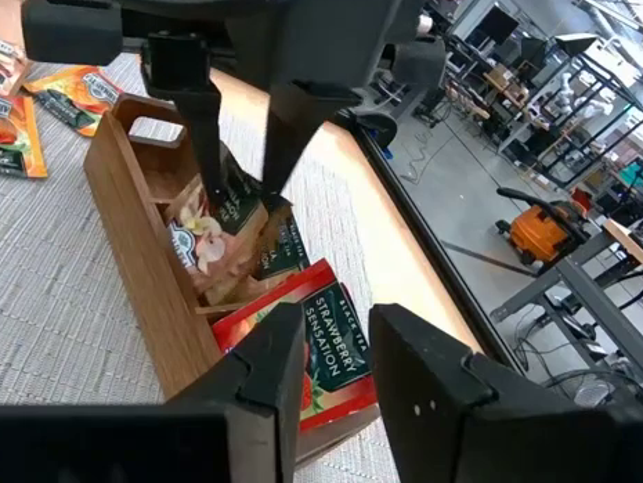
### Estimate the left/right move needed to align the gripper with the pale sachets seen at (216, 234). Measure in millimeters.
54mm to the left

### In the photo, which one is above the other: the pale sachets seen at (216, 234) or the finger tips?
the pale sachets seen at (216, 234)

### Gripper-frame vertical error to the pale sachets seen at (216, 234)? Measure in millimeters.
30mm down

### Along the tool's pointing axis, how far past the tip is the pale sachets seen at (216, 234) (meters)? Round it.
0.13m

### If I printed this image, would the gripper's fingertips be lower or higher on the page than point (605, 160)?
lower

